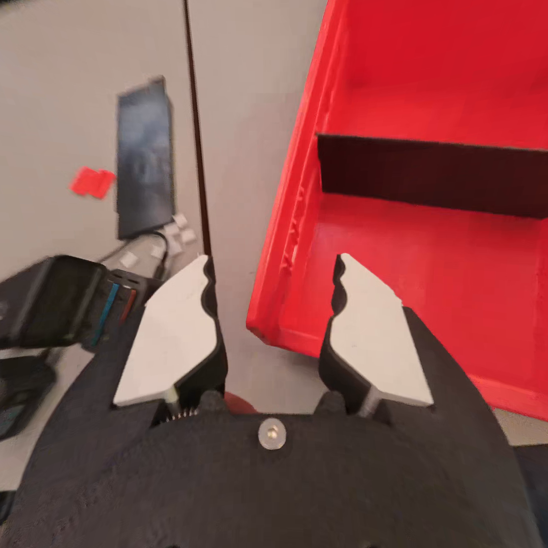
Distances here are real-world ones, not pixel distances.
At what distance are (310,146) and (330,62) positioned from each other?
0.069m

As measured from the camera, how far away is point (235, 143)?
0.264m

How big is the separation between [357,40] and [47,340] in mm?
369

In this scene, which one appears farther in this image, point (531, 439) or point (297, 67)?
point (297, 67)

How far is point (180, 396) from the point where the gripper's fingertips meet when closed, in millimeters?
95

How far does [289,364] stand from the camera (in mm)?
207

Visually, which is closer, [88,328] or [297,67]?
[88,328]

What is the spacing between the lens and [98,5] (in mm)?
365

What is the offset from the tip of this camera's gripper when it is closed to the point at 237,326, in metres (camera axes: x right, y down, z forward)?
(-0.036, 0.061, 0.080)

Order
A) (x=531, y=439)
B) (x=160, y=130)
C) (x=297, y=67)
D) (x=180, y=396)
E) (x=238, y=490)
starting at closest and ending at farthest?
(x=238, y=490) → (x=180, y=396) → (x=531, y=439) → (x=297, y=67) → (x=160, y=130)

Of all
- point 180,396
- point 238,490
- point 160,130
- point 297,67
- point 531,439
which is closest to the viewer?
point 238,490

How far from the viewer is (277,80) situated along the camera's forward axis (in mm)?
271

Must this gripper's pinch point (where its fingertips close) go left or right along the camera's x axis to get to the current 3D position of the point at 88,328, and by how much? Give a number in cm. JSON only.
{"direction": "left", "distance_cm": 16.1}

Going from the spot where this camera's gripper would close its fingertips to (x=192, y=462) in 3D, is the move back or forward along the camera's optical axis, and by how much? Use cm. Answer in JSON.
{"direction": "back", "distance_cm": 9.8}

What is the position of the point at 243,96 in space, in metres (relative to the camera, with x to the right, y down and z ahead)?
(-0.037, -0.214, 0.276)

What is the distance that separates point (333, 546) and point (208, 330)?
0.190 feet

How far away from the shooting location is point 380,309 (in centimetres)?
8.6

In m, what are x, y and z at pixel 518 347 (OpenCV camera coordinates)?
(0.187, 0.056, 0.176)

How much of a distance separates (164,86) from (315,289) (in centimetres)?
34.2

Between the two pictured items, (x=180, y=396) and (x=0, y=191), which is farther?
(x=0, y=191)

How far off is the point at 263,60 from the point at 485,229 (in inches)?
12.05

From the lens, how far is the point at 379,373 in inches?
2.55

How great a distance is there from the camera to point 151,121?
11.81 inches

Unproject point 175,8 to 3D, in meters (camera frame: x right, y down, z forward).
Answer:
(-0.143, -0.384, 0.333)

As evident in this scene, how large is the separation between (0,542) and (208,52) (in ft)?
1.394

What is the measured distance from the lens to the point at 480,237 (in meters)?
0.195

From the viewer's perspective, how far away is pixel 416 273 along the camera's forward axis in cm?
19.8
